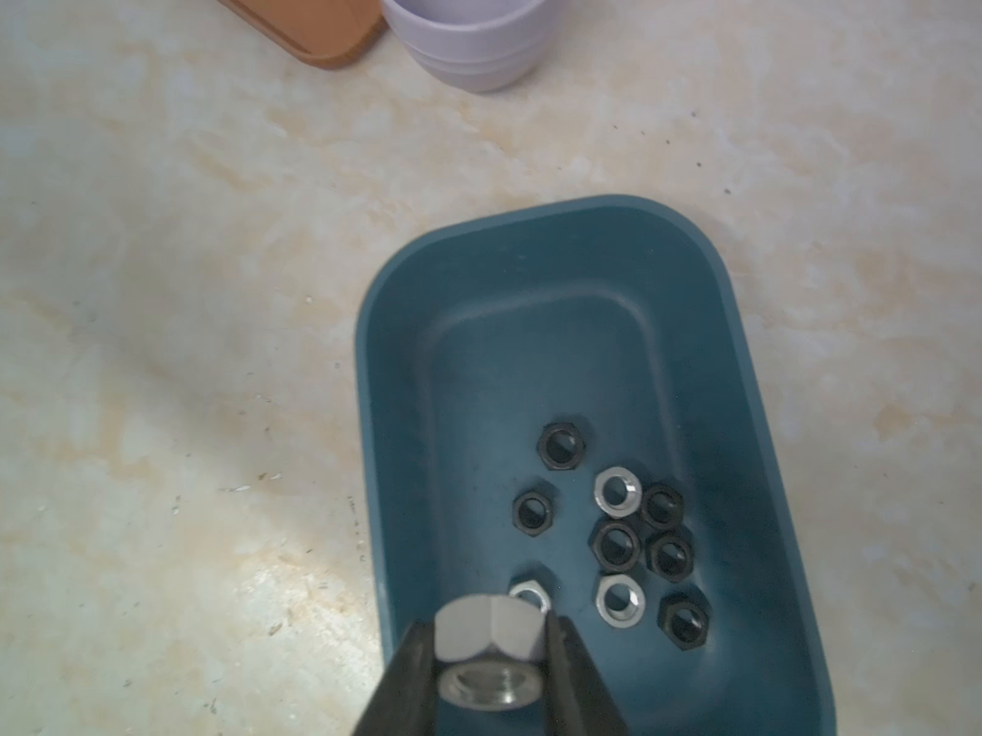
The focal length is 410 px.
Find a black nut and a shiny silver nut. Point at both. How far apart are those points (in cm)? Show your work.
Black nut: at (533, 504), depth ~ 22.6 cm
Shiny silver nut: at (480, 624), depth ~ 7.9 cm
Difference in the image plane ~ 3.0 cm
Depth difference = 22.6 - 7.9 = 14.7 cm
Distance = sqrt(difference in the image plane**2 + depth difference**2) = sqrt(3.0**2 + 14.7**2) = 15.0 cm
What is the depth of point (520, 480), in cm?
23.1
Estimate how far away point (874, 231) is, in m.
0.236
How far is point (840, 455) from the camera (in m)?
0.219
